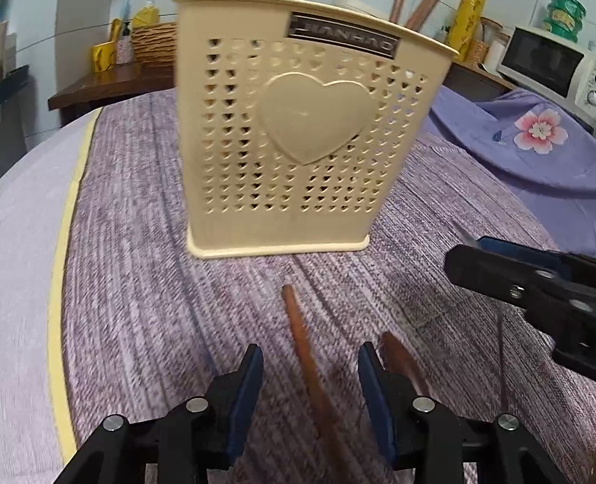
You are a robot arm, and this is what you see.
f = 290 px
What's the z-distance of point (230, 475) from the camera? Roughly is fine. 9 cm
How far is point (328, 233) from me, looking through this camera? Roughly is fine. 20 cm
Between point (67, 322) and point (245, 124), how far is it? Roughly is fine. 15 cm
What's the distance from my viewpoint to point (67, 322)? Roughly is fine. 13 cm
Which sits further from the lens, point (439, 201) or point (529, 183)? point (529, 183)
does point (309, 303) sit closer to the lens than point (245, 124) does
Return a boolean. false
